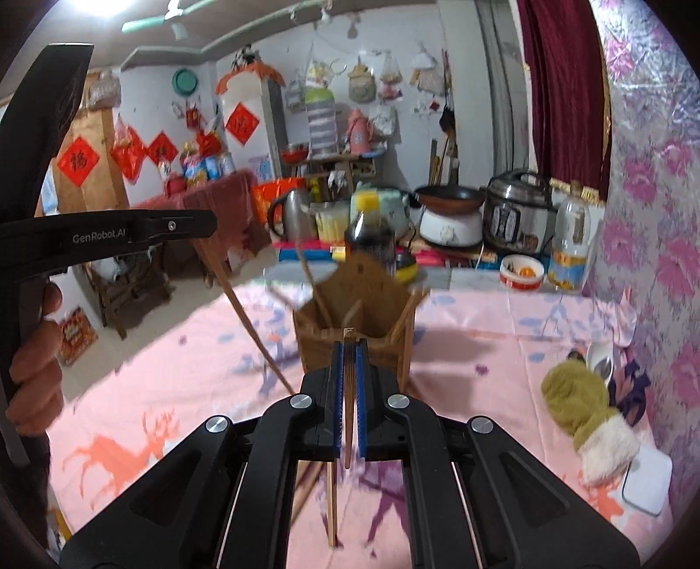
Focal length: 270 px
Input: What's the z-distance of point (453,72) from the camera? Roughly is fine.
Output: Somewhere near 60 inches.
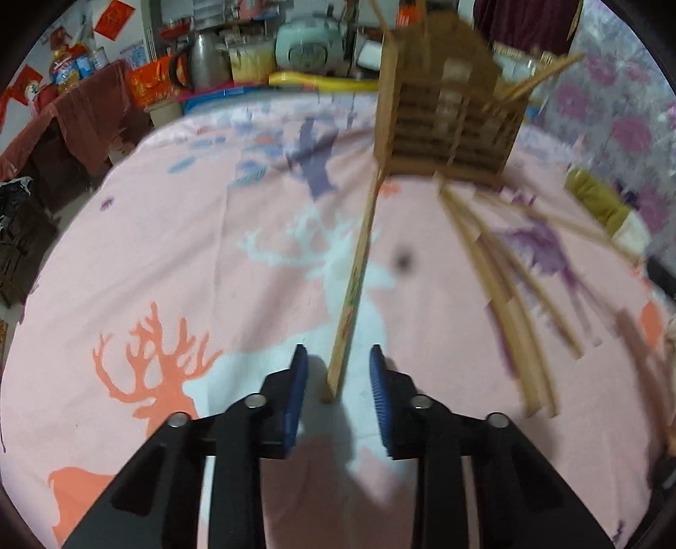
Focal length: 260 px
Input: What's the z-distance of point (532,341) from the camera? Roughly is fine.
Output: Somewhere near 6 inches.
